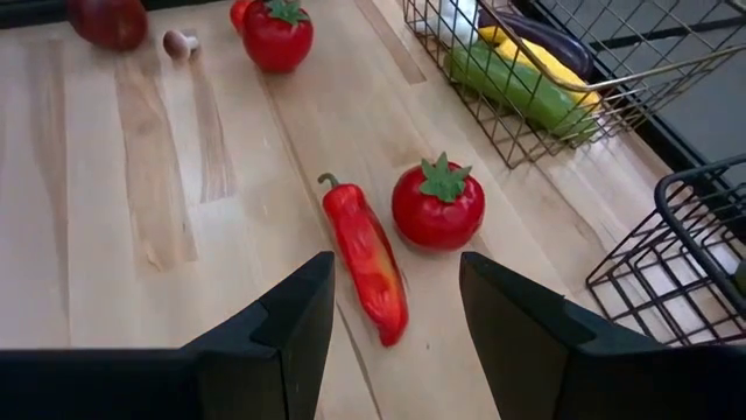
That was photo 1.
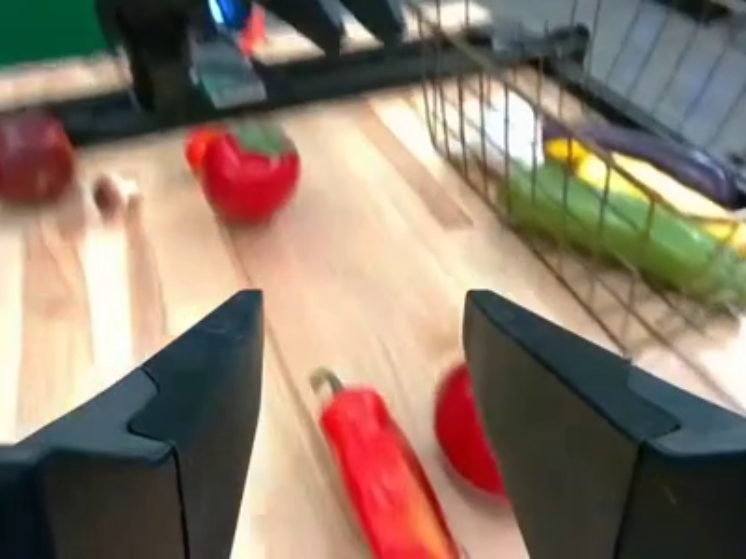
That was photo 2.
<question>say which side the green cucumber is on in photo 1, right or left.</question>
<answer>right</answer>
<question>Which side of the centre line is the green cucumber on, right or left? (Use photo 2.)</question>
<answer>right</answer>
